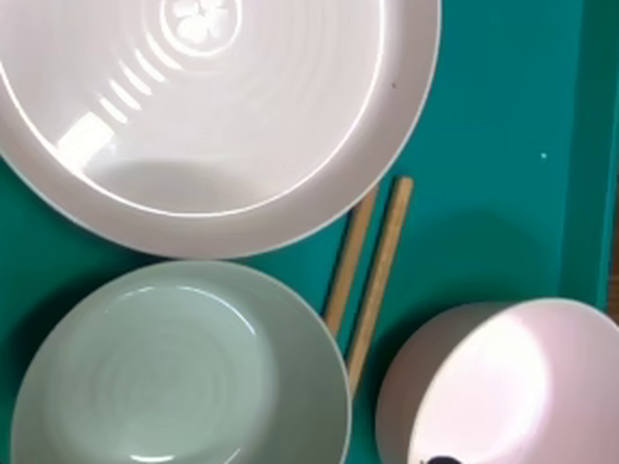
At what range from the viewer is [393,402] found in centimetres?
29.8

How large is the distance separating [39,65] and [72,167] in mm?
38

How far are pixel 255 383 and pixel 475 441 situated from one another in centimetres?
12.0

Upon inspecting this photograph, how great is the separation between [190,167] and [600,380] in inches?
8.05

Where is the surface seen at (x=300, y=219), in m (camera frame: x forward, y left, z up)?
(0.278, 0.004, 0.005)

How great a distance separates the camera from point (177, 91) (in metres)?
0.264

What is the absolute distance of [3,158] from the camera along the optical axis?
0.243 m

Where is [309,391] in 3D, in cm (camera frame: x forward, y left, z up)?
(27.1, 0.1, -6.1)

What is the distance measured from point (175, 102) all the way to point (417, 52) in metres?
0.099

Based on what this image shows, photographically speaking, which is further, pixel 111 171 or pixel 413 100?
pixel 413 100

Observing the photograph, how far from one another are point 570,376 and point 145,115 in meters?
0.226

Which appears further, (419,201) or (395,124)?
(419,201)

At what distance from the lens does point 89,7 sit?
246 mm

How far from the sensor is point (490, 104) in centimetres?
32.7

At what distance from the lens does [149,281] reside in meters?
0.254

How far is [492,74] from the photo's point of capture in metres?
0.325

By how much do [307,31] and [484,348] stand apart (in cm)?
16.5

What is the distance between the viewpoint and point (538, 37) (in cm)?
33.3

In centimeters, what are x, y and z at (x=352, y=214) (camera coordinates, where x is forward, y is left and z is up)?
(30.1, -1.7, 0.7)

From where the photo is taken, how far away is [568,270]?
353 mm

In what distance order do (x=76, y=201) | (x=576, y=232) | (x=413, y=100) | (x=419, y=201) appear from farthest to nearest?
(x=576, y=232), (x=419, y=201), (x=413, y=100), (x=76, y=201)

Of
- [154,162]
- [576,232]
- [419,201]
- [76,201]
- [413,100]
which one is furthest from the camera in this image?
[576,232]

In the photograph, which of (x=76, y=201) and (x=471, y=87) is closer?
(x=76, y=201)
